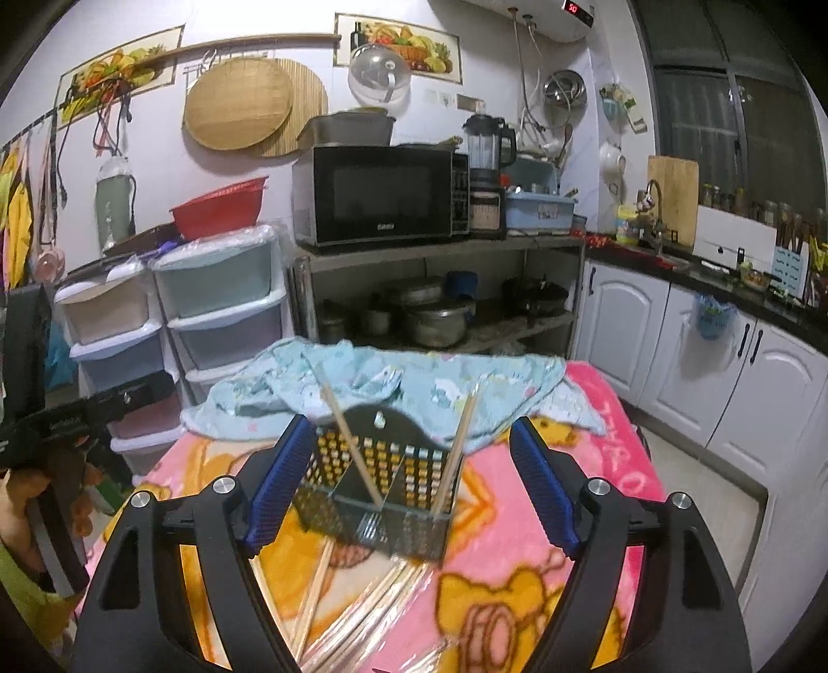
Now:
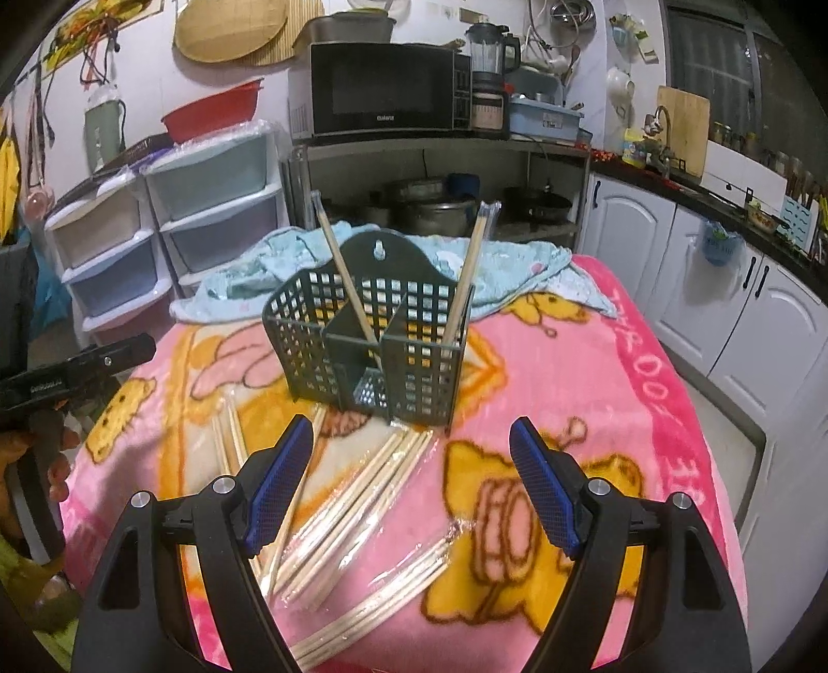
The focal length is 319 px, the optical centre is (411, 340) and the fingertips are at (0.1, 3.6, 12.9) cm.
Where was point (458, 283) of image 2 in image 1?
[451, 449]
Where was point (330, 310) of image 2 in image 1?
[337, 467]
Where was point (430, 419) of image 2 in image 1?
[425, 556]
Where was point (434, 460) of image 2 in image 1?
[428, 589]
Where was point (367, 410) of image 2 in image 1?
[370, 545]
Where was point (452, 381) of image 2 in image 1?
[444, 526]
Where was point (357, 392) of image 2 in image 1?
[361, 528]
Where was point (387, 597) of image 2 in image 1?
out of view
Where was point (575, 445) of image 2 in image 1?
[553, 573]
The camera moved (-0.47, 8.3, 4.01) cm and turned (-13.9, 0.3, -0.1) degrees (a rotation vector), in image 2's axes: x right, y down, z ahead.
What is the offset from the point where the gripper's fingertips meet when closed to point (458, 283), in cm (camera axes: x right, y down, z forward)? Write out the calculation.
In image 1: (451, 449)
Lens distortion: too large to triangulate
Depth by eye ≈ 26.4 cm
Right of the camera = (x − centre x) × depth ÷ focal length = (458 − 411) × 26.4 ÷ 319 = 3.9 cm
Down from the camera = (y − centre y) × depth ÷ focal length = (283 − 340) × 26.4 ÷ 319 = -4.7 cm
From the fingertips = (right, down, depth) − fingertips = (3.9, -4.7, 26.4) − (0.1, 3.6, 12.9) = (3.8, -8.3, 13.5) cm
Is that point where the fingertips would close? no
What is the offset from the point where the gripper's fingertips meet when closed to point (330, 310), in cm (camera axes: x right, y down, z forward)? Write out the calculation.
In image 1: (337, 467)
Lens distortion: too large to triangulate
Depth by eye ≈ 33.1 cm
Right of the camera ≈ -8.6 cm
Down from the camera ≈ -3.2 cm
From the fingertips = (right, down, depth) − fingertips = (-8.6, -3.2, 33.1) − (0.1, 3.6, 12.9) = (-8.7, -6.8, 20.2) cm
Is that point where the fingertips would close? no
